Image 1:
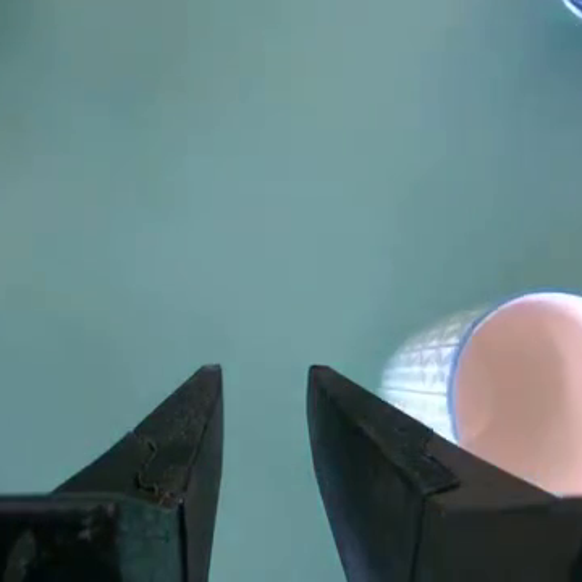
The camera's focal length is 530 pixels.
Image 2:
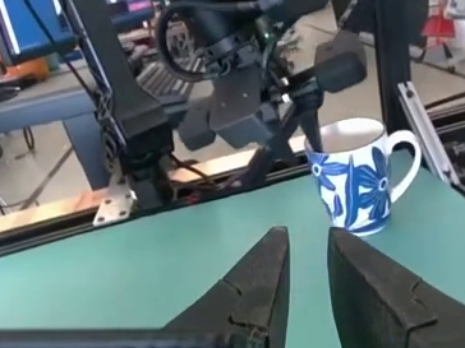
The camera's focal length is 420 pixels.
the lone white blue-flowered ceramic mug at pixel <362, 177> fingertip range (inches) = 11.9
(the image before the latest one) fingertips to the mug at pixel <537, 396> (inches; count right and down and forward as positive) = [5.9, 3.2, 5.2]
